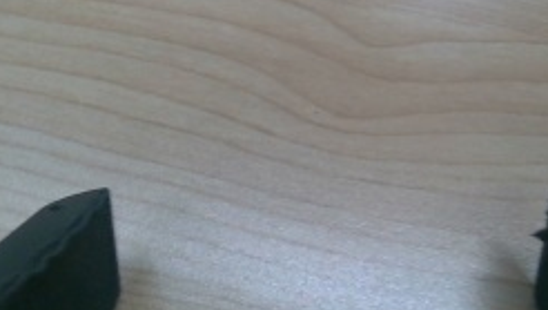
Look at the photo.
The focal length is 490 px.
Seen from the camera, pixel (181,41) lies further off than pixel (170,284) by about 3.5 cm.
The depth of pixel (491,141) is 11.7 cm.
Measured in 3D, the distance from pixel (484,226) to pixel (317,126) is 4.5 cm.
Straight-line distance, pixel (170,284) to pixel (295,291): 2.6 cm.
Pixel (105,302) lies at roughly 8.7 cm from the camera.
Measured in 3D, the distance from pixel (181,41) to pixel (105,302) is 7.5 cm.
